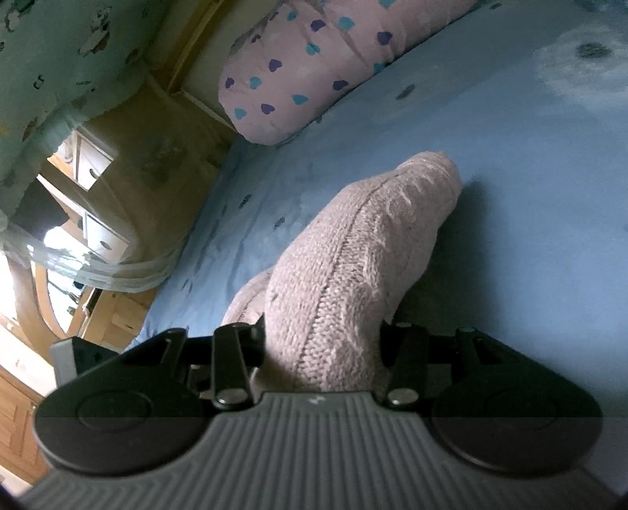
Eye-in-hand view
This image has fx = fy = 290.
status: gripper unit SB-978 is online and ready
How far does the spot at pixel (362, 14) lie from the point of view of this shot?
About 52.6 cm.
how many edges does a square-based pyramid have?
eight edges
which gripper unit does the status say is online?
it's unit SB-978.
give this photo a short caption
gripper holding pink knitwear over a bed
Which is nearer to us in this shot, the pink pillow located at (306, 67) or the point located at (96, 165)?
The pink pillow.
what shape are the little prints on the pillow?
they're little hearts.
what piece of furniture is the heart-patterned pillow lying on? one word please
bed
What is the depth value of the spot at pixel (203, 166)?
About 139.0 cm.
